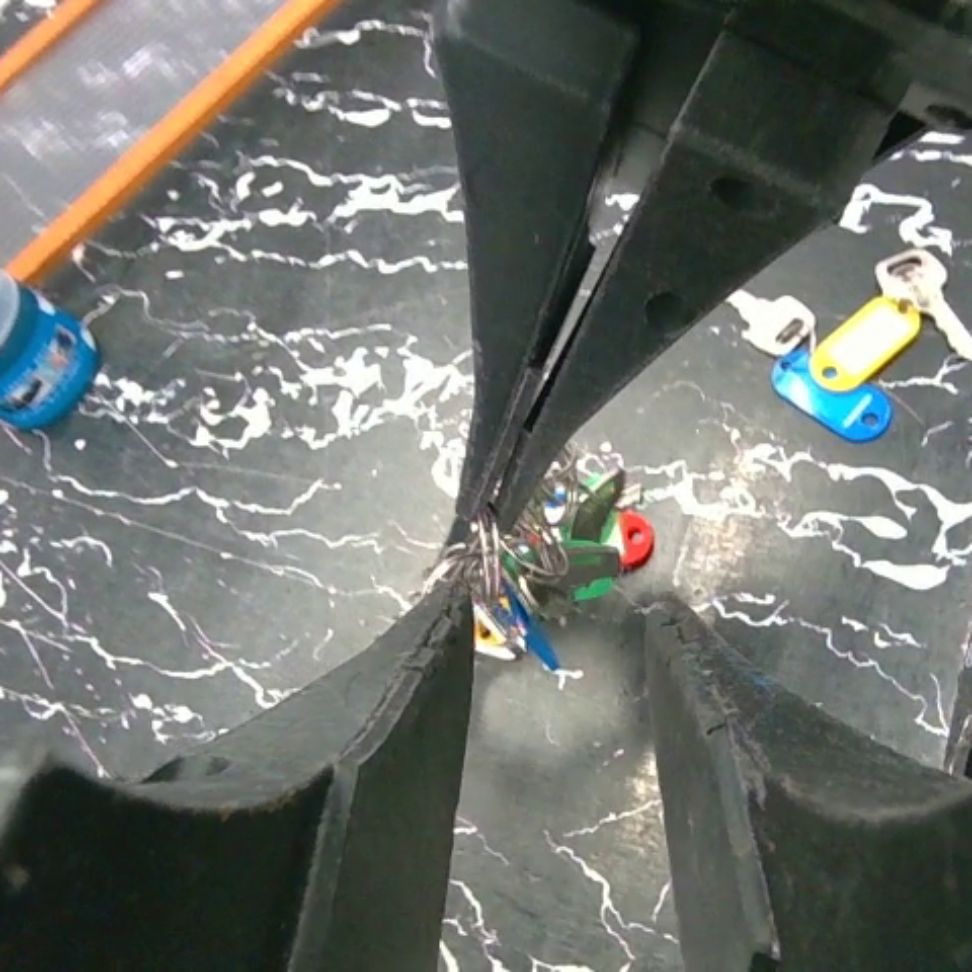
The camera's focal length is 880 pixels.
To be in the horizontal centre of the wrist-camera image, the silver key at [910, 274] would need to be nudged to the left.
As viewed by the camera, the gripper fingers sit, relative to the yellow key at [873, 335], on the left.
